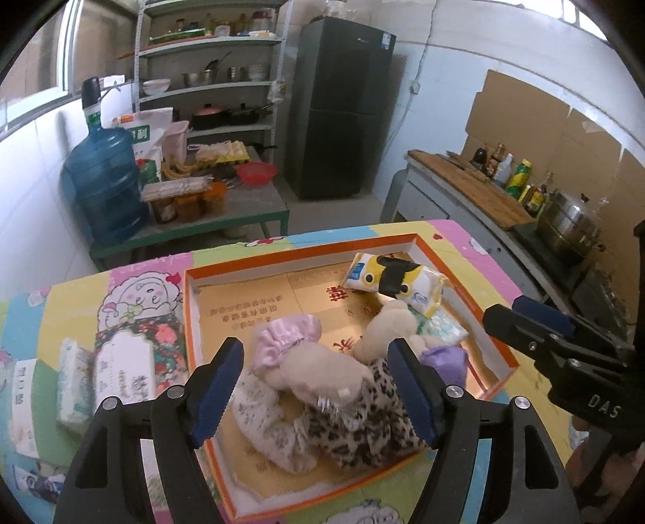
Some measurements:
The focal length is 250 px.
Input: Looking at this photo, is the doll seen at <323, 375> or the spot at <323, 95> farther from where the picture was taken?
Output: the spot at <323, 95>
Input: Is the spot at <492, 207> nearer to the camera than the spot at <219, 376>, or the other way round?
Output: the spot at <219, 376>
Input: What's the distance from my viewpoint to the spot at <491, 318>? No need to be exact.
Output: 120 mm
